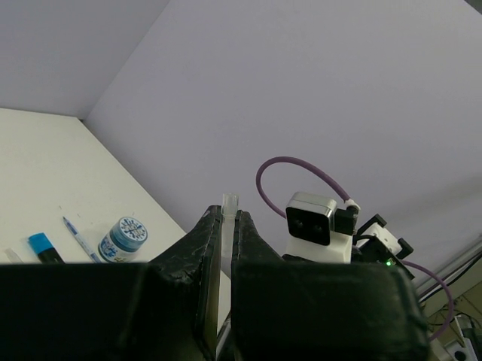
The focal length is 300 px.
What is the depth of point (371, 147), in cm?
72.2
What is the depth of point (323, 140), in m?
0.748
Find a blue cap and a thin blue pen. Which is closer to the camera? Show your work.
Blue cap: pixel (39, 242), depth ≈ 46.4 cm
Thin blue pen: pixel (83, 244), depth ≈ 53.6 cm
Depths: 46.4 < 53.6
Closer: blue cap
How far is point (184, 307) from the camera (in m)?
0.051
